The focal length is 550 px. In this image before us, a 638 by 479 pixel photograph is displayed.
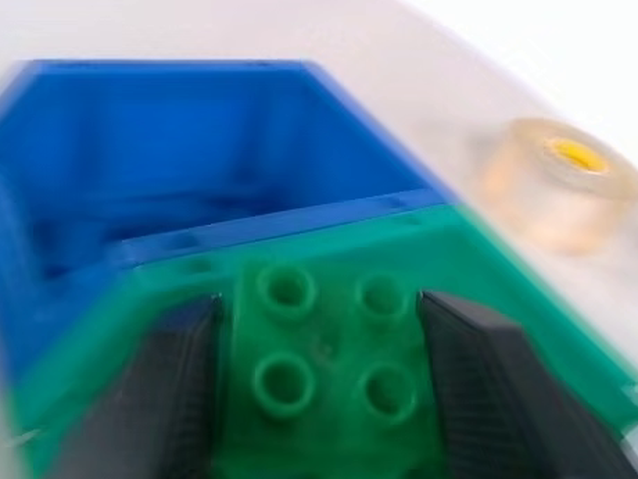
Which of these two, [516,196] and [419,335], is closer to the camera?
[419,335]

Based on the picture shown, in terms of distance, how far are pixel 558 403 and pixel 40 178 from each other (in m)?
0.22

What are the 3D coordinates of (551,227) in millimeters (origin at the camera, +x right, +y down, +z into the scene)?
(153, -8, 370)

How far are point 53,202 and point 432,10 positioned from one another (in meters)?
0.60

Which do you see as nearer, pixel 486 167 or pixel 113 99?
pixel 113 99

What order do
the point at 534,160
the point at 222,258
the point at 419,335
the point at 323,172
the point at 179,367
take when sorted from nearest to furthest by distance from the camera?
the point at 179,367, the point at 419,335, the point at 222,258, the point at 323,172, the point at 534,160

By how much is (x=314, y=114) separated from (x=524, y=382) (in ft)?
0.75

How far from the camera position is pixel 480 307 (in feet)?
0.28

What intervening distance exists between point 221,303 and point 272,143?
0.23m

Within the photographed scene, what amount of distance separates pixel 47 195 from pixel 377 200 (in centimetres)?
14.2

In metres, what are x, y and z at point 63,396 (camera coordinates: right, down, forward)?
(-0.066, 0.041, 0.137)

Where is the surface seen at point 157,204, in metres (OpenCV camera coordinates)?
(-0.082, -0.017, 0.275)

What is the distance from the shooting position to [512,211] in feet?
1.25

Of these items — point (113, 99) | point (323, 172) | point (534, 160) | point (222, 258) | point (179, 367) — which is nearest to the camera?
point (179, 367)

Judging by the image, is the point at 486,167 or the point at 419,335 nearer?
the point at 419,335

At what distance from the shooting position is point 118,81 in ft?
0.72

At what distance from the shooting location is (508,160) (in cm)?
38.0

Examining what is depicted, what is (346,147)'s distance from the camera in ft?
0.87

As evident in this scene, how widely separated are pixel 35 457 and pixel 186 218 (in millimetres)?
166

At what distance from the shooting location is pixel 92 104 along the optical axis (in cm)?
22.0

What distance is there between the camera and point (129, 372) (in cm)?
6.4

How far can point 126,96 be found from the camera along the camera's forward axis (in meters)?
0.23

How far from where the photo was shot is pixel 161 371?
2.55 inches
